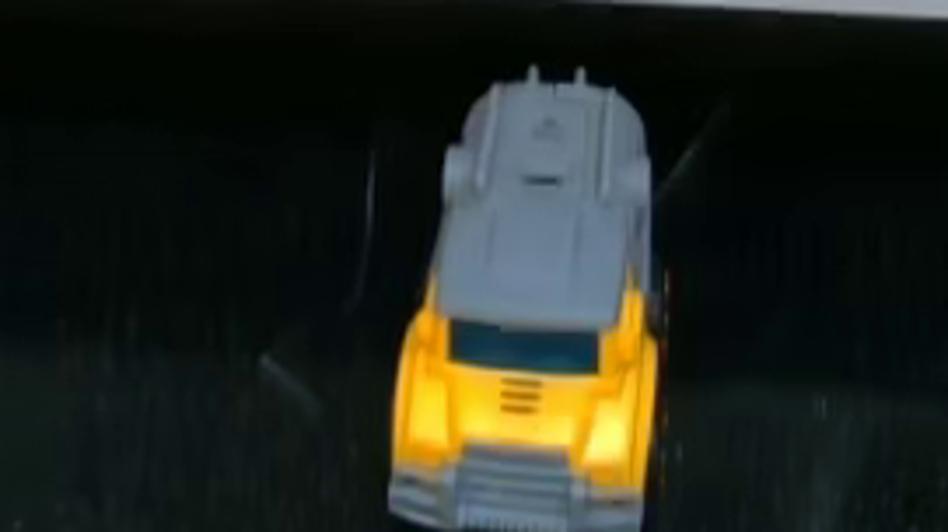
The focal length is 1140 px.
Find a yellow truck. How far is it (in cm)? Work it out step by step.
Position in the image: (526, 358)
Opposite edges: (425, 297), (658, 316)
Apparent span = √((658 − 425)² + (316 − 297)²) = 234 px
True span ≈ 5.3 cm
Distance from the camera = focal length × true span ÷ apparent span = 1140 × 5.3 ÷ 234 = 25.8 cm
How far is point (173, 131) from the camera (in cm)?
39.1
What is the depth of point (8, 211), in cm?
36.0
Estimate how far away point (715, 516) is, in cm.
27.4
